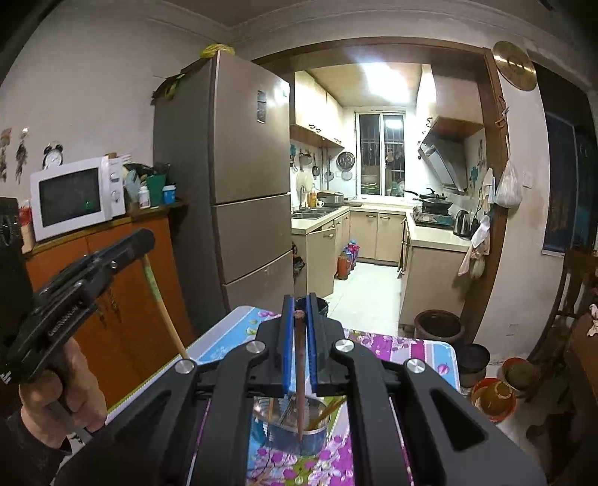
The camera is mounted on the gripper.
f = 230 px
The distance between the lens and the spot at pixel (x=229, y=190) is 91 centimetres.
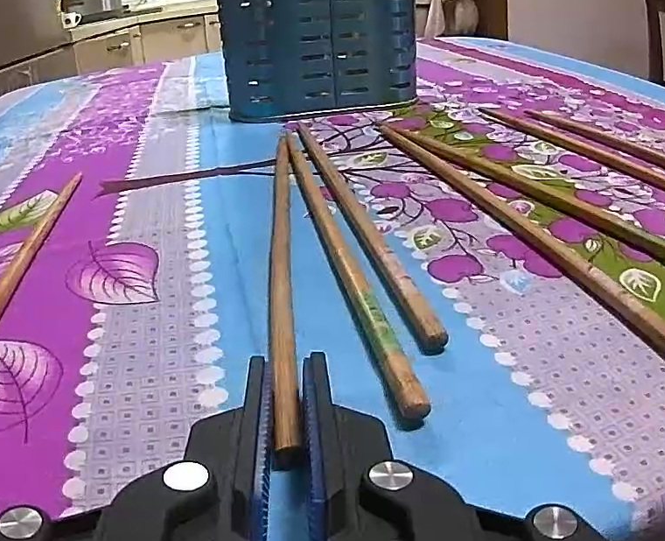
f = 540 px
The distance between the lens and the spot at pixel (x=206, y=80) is 54 centimetres.
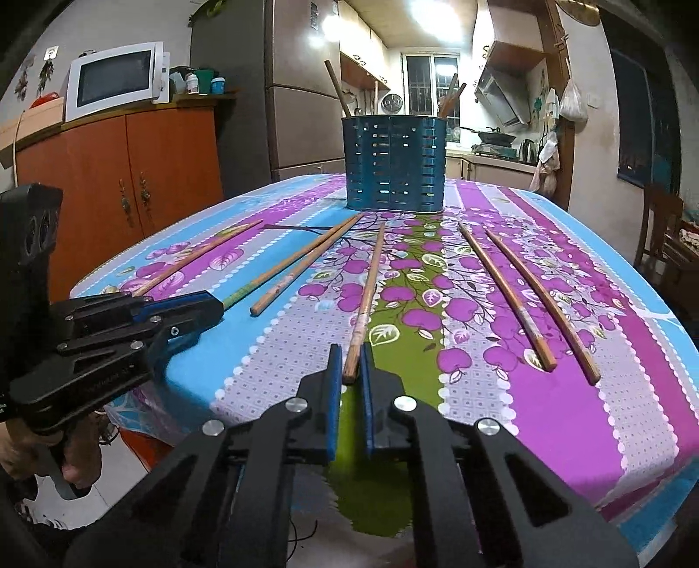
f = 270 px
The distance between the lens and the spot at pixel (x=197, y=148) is 81 centimetres.
